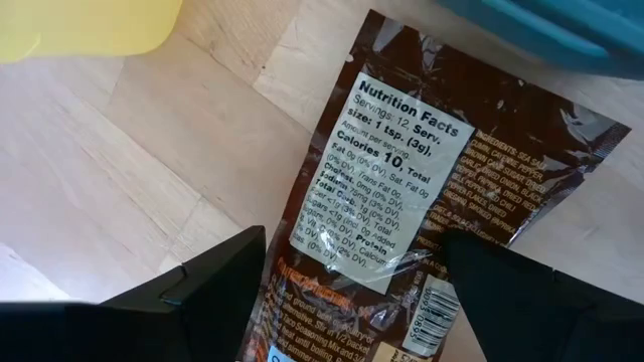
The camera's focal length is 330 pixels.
1. Which horizontal and vertical shift centers the end effector on the brown packet located at x=413, y=191? (Unit: inches)
To face the brown packet located at x=413, y=191 head-on, the hand should translate 0.6 inches right and 0.9 inches up.
